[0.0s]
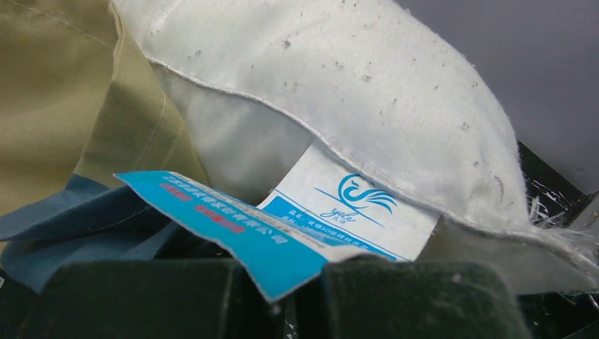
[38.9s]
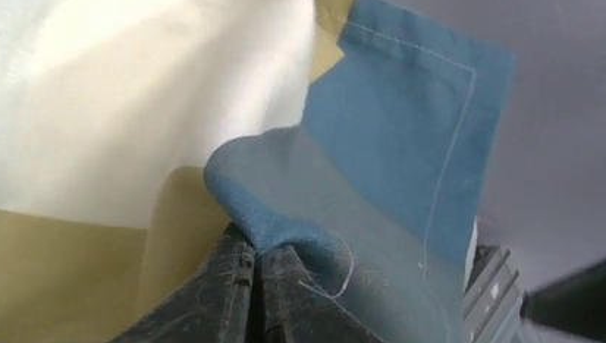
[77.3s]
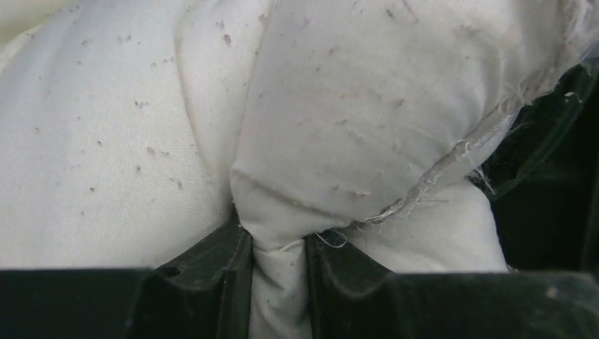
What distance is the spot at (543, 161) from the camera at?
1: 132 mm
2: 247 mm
1: 132 mm
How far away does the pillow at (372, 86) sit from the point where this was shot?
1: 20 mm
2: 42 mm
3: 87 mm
3: 87 mm
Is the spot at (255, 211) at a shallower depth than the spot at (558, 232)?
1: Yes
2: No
1: Yes
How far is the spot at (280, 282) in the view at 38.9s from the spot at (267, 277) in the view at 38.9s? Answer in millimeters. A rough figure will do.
5 mm
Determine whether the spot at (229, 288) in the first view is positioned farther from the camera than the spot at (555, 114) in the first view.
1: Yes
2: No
2: No
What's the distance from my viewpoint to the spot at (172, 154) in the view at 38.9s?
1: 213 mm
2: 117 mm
1: 213 mm
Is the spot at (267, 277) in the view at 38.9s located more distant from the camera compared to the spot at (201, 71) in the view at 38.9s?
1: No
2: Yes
1: No
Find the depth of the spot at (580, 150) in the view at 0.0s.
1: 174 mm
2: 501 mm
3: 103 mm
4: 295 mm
2: 501 mm
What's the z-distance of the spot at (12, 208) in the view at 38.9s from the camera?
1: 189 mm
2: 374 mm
1: 189 mm
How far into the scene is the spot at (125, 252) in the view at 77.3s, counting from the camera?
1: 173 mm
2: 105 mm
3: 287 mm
2: 105 mm
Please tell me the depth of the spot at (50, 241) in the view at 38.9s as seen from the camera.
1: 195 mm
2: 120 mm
1: 195 mm
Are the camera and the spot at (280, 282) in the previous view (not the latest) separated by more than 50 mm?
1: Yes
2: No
1: Yes
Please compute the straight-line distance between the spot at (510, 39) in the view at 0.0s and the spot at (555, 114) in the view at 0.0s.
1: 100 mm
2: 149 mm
2: 149 mm
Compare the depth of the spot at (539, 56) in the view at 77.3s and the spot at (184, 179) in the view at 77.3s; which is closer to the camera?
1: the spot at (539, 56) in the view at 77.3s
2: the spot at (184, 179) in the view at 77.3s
1: the spot at (539, 56) in the view at 77.3s
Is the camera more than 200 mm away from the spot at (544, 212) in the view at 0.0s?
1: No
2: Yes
2: Yes
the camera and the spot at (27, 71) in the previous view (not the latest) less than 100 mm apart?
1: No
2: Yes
1: No
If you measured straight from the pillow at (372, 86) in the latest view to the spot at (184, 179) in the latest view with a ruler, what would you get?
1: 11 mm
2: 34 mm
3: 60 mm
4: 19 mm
3: 60 mm
